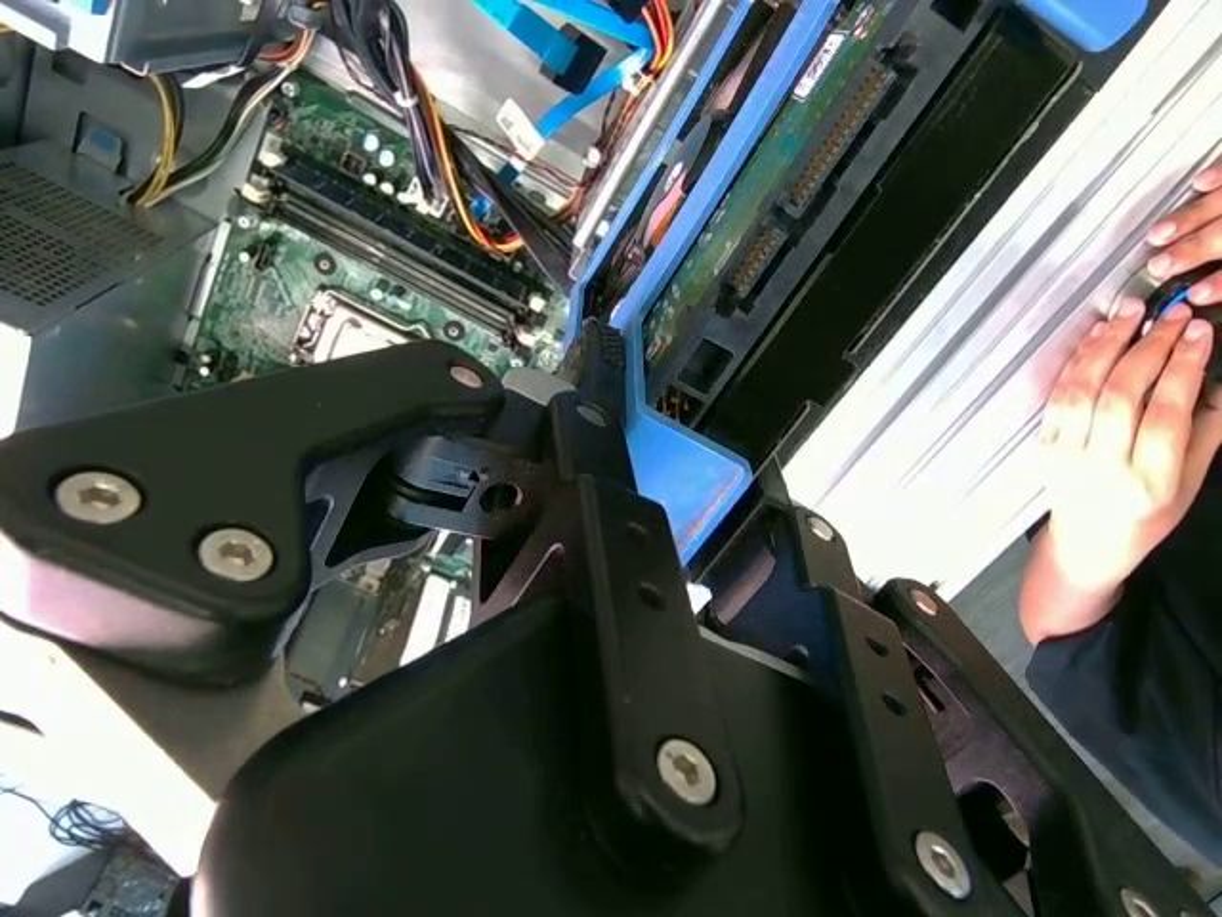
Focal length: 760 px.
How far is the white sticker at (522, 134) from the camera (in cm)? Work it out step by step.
Actual span ≈ 2.6 cm
Opposite edges: (502, 105), (536, 154)
Span in pixels = √((536 - 502)² + (154 - 105)²) = 60 px
Depth = focal length × actual span / span in pixels = 760 × 2.6 / 60 = 32.9 cm
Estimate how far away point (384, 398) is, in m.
0.098
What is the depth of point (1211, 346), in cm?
37.5
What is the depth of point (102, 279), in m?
0.313
